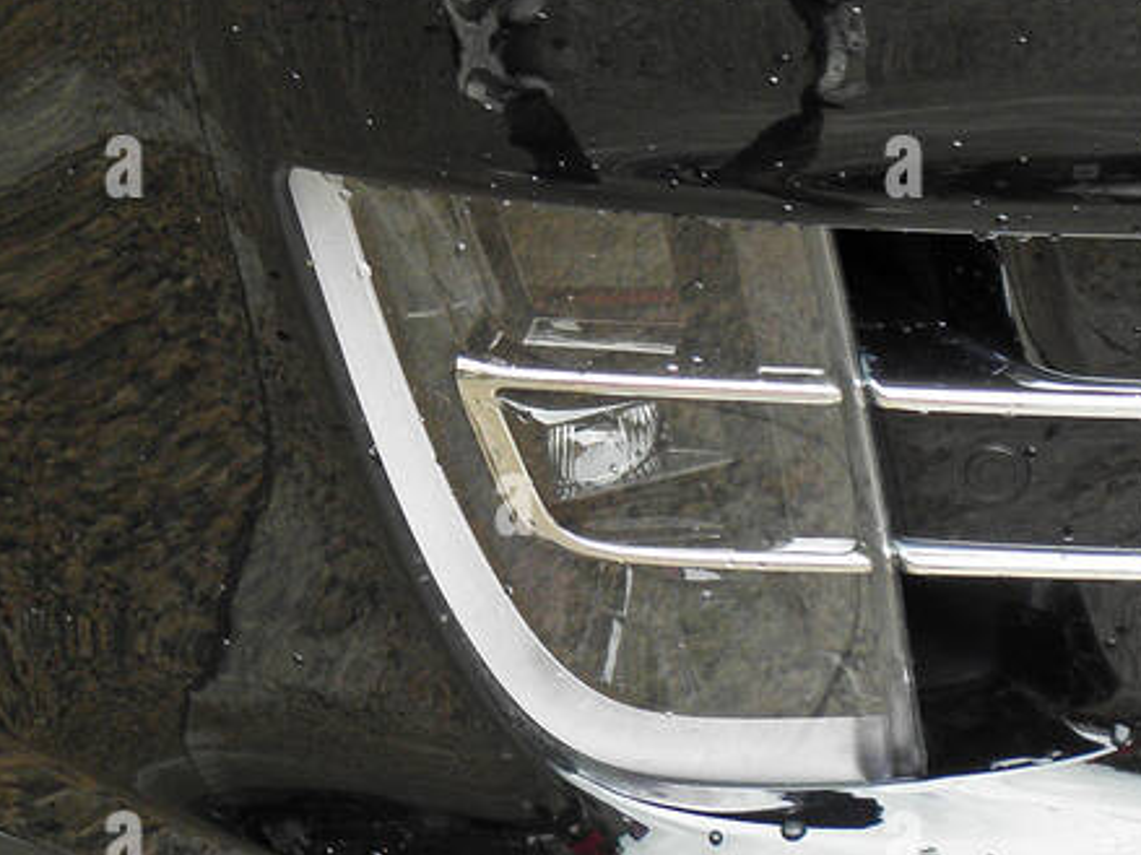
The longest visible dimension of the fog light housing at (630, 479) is 0.2 meters.
